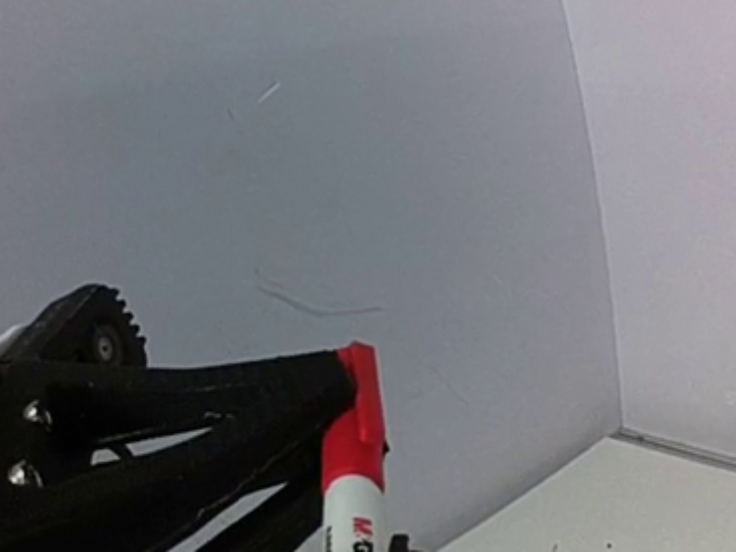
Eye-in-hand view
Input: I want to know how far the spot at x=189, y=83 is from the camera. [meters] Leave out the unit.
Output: 0.507
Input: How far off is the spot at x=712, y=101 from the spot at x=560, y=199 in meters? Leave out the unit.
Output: 0.204
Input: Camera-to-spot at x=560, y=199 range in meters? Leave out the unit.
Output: 0.742
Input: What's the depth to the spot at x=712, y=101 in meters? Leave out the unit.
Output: 0.604
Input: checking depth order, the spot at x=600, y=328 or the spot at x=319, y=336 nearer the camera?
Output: spot at x=319, y=336
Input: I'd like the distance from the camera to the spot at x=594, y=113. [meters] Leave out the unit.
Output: 0.732
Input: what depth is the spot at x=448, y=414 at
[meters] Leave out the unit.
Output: 0.669
